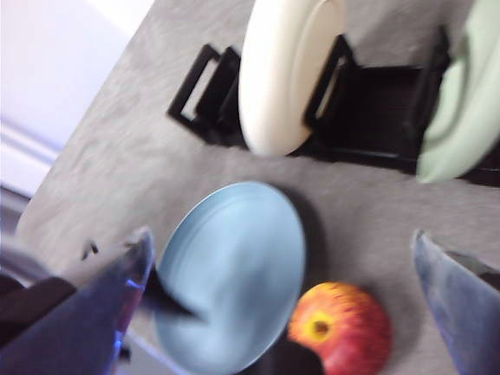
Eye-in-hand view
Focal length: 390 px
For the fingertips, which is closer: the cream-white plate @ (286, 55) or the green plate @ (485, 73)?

green plate

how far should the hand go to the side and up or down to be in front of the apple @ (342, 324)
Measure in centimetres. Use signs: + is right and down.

(+4.1, +12.8)

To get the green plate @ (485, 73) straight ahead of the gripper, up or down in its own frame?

up

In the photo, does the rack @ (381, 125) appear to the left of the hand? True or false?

false

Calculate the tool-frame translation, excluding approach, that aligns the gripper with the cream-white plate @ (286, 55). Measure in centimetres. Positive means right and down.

(+0.2, -4.3)

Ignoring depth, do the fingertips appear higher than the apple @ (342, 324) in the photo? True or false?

true

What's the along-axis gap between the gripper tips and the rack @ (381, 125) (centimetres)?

27.5

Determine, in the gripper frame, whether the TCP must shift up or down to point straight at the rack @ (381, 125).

down

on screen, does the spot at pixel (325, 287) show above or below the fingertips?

below

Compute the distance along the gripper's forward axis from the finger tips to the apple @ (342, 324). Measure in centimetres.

9.7

